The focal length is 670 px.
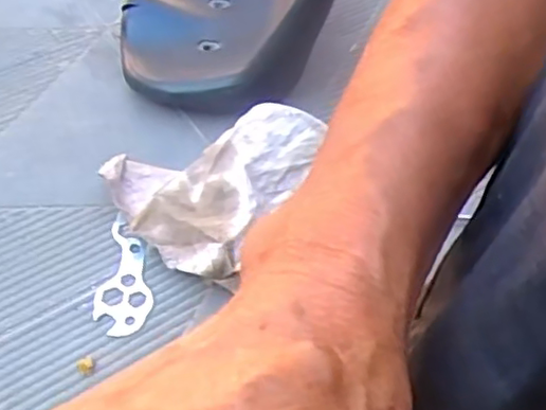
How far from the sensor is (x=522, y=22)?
0.798 ft

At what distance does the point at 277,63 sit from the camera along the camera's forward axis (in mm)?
597

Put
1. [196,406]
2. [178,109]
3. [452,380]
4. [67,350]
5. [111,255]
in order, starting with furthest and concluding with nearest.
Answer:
[178,109]
[111,255]
[67,350]
[452,380]
[196,406]

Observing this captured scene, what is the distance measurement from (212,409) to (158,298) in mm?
402

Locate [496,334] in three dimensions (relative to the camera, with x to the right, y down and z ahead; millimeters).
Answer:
(61, 35, 183)

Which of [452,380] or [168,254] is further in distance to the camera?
[168,254]

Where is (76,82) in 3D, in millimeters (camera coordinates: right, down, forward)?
(-194, -121, 652)

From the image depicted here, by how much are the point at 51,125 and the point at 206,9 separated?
8.33 inches

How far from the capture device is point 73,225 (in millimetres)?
554

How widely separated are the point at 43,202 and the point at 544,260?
1.549 feet

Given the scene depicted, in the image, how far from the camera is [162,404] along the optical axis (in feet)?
0.427

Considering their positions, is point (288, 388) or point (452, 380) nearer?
point (288, 388)

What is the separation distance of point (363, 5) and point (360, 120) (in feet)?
2.015

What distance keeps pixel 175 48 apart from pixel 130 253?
0.219 meters

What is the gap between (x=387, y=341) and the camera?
0.157m

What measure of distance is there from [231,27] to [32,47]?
204 millimetres

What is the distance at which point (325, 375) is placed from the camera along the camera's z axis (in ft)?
0.462

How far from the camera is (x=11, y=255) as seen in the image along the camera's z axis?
52.8 cm

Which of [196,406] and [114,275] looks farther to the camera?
[114,275]

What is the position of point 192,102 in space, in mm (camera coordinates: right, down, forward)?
(-75, -95, 617)

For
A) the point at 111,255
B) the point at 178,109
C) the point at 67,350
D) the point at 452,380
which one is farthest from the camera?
the point at 178,109

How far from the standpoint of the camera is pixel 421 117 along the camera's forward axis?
0.198m

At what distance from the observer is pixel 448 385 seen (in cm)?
19.9
